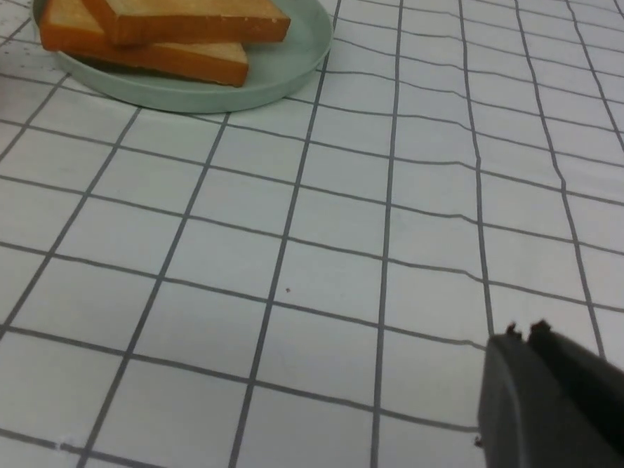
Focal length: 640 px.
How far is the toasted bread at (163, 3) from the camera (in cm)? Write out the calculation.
Real size ≈ 11.3 cm
Opposite edges: (84, 3), (274, 3)
Size in pixels = 274 - 84 = 190 px
Depth = focal length * real size / size in pixels = 640 * 11.3 / 190 = 38.1 cm
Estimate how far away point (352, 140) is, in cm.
36.0
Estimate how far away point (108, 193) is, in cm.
30.3
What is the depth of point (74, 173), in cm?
31.0
